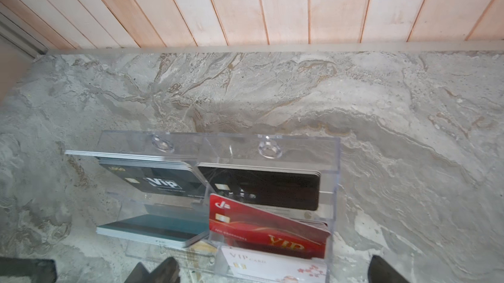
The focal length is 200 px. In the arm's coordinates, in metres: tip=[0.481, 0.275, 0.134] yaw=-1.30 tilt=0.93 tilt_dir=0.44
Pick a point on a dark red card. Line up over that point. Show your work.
Dark red card: at (266, 228)
Going straight down, the gripper lands at: (289, 263)
Gap right in the picture ≈ -0.014 m
Gap up in the picture ≈ 0.021 m
Picture right, in the arm's axes = (cos(yaw), sin(yaw)) = (cos(-1.30), sin(-1.30)) = (0.267, -0.964)
Picture up, in the arm's axes = (-sin(yaw), cos(yaw)) = (0.964, 0.267)
Move = gap right · picture right + gap up · picture up = -0.014 · (0.267, -0.964) + 0.021 · (0.964, 0.267) = (0.017, 0.019) m
Target = tip + move = (0.481, 0.275) + (0.017, 0.019) = (0.498, 0.294) m
Length of the move = √(0.017² + 0.019²) = 0.025 m
Lined up to begin with (within 0.02 m)? 0.025 ≥ 0.02, so no
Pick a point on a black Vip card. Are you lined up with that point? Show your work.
Black Vip card: at (163, 183)
Going straight down, the gripper lands at: (289, 263)
Gap right in the picture ≈ -0.103 m
Gap up in the picture ≈ 0.059 m
Picture right, in the arm's axes = (cos(yaw), sin(yaw)) = (cos(-1.30), sin(-1.30)) = (0.267, -0.964)
Picture up, in the arm's axes = (-sin(yaw), cos(yaw)) = (0.964, 0.267)
Move = gap right · picture right + gap up · picture up = -0.103 · (0.267, -0.964) + 0.059 · (0.964, 0.267) = (0.029, 0.115) m
Target = tip + move = (0.481, 0.275) + (0.029, 0.115) = (0.510, 0.390) m
Length of the move = √(0.029² + 0.115²) = 0.119 m
Lined up (within 0.02 m)? 0.119 ≥ 0.02, so no
